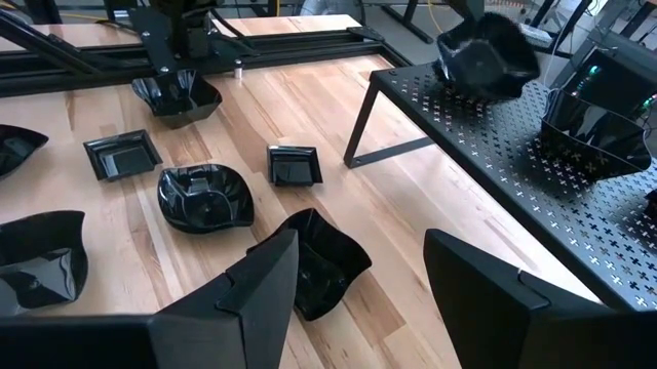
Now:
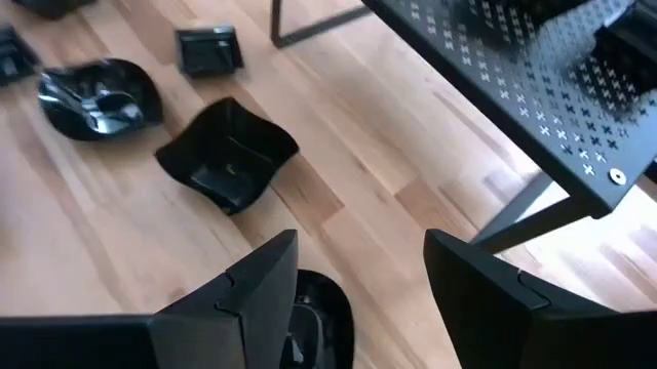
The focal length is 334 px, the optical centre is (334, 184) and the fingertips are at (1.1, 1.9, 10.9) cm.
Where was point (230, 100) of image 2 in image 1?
[312, 211]
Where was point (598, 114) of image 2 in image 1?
out of view
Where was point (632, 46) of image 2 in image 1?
out of view
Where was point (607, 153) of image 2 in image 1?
out of view
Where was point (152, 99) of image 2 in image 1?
[245, 202]
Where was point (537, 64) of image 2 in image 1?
[596, 216]
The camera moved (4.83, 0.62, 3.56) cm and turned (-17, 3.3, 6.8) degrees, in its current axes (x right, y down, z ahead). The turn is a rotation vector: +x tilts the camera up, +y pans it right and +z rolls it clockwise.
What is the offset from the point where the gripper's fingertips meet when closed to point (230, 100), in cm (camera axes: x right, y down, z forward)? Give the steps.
In image 1: (312, 211)
Lens distortion: small
Corrected for the turn = (312, 211) rotated by (17, -3.3, -6.8) degrees = (289, 114)
Parallax in x = 289 - 230 = 59 px
Pixels from centre = 289 - 334 = -45 px
Depth = (focal length * move right - pixels from centre * move ahead) / parallax = (334 * 4.83 - (-45) * 3.56) / 59 = (1613.22 - (-160.2)) / 59 = 1773.42 / 59 = 30.1 cm
Right of the camera = (x - centre x) * depth / focal length = (230 - 334) * 30.1 / 334 = -9.4 cm
Down from the camera = (y - centre y) * depth / focal length = (100 - 184) * 30.1 / 334 = -7.6 cm
From the fingertips = (right, down, depth) - fingertips = (-9.4, -7.6, 30.1) - (1.1, 1.9, 10.9) = (-10.5, -9.5, 19.2) cm
Would the fingertips close on that exact spot? no
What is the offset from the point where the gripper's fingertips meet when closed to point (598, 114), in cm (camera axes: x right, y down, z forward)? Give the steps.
In image 1: out of view, so can't triangulate
Depth by eye ~ 21.0 cm
Right of the camera ~ 16.8 cm
Down from the camera ~ -4.5 cm
From the fingertips = (right, down, depth) - fingertips = (16.8, -4.5, 21.0) - (1.1, 1.9, 10.9) = (15.7, -6.4, 10.1) cm
Would the fingertips close on that exact spot? no
